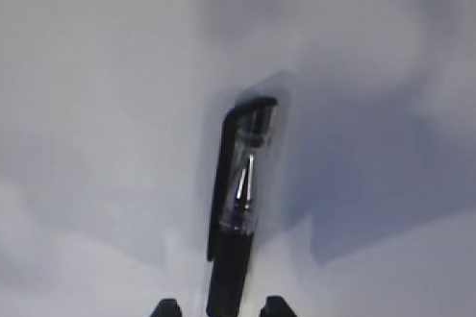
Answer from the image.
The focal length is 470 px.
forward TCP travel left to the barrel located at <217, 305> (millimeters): 18
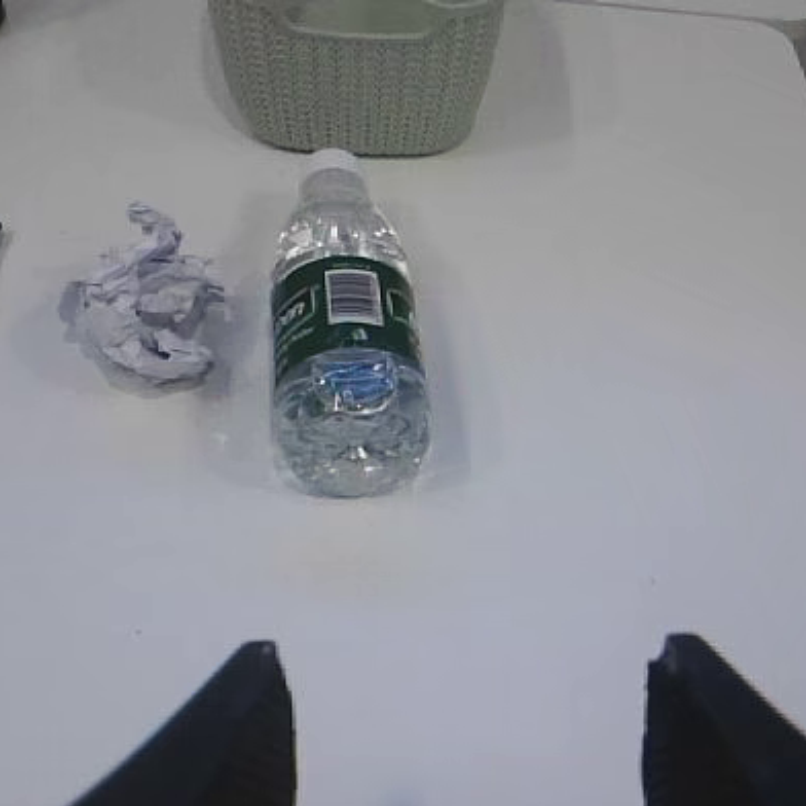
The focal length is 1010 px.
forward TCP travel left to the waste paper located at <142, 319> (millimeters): 298
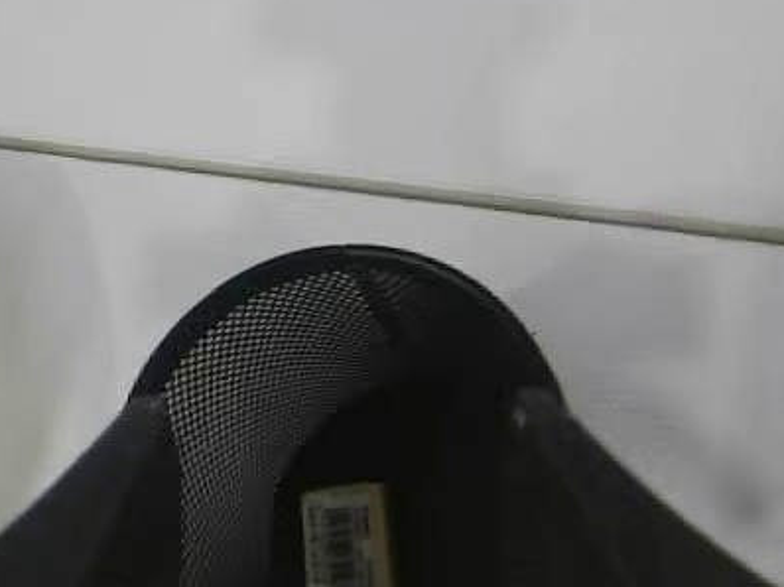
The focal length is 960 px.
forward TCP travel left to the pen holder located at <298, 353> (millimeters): 89
